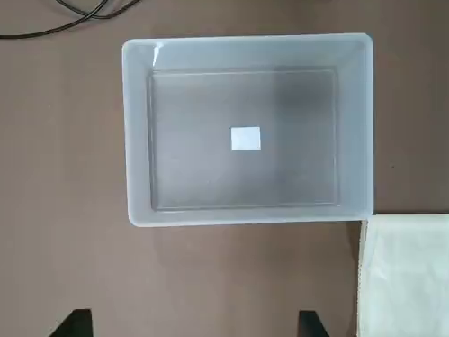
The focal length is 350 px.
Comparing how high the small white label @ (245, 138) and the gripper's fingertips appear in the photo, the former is higher.
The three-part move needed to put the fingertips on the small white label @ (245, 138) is 0.048 m right, 0.100 m up and 0.416 m forward.
